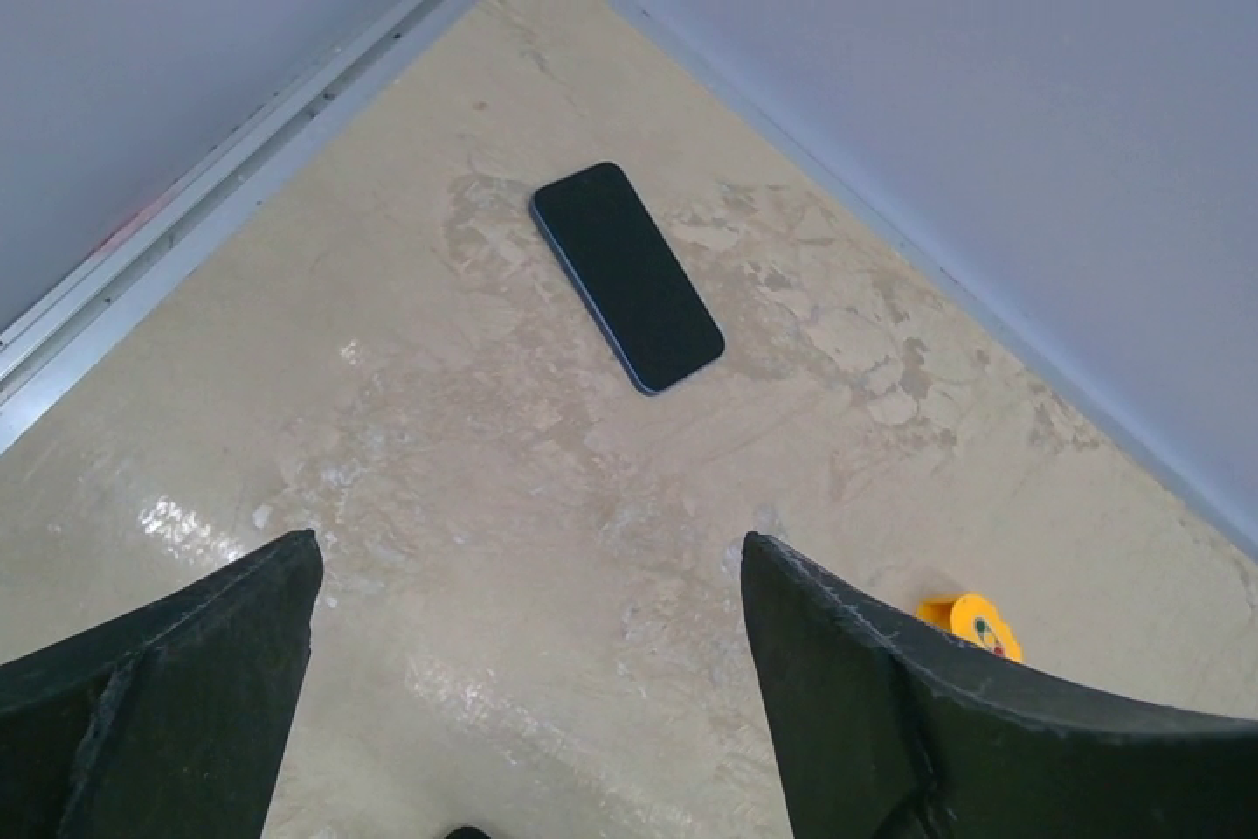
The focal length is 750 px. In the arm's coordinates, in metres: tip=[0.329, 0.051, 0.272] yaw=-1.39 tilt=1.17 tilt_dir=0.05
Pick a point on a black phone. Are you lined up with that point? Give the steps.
Black phone: at (603, 235)
Spot straight below the gripper: (388, 620)
Gap right in the image ~ 0.114 m
Gap up in the image ~ 0.238 m
Image right, in the arm's axes = (cos(yaw), sin(yaw)) = (cos(-1.39), sin(-1.39)) = (0.180, -0.984)
Image up, in the arm's axes = (-sin(yaw), cos(yaw)) = (0.984, 0.180)
Move = gap right * image right + gap up * image up = 0.114 * (0.180, -0.984) + 0.238 * (0.984, 0.180) = (0.255, -0.069) m
New position = tip + move = (0.329, 0.051) + (0.255, -0.069) = (0.584, -0.018) m
Length of the move = sqrt(0.255**2 + (-0.069)**2) = 0.264 m
Lined up (within 0.02 m)? 0.264 >= 0.02, so no
